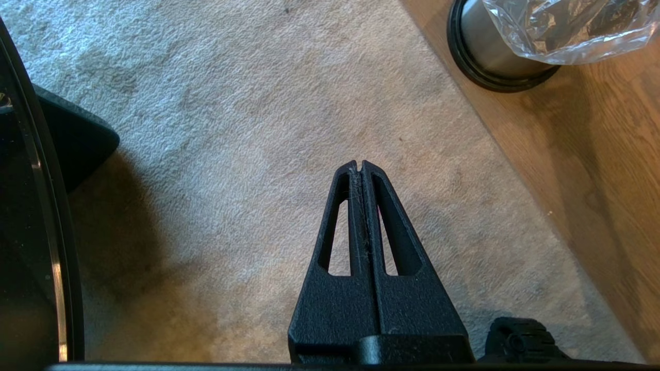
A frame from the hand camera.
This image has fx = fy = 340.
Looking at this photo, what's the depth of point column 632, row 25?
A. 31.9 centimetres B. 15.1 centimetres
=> A
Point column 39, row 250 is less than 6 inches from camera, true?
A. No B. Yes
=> A
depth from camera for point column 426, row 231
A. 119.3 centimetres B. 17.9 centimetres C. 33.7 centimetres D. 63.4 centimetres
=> D
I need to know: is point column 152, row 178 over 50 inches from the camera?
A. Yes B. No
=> B
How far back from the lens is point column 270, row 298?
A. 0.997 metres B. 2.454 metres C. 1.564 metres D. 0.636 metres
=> D
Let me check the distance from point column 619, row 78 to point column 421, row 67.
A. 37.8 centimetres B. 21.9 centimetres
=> A
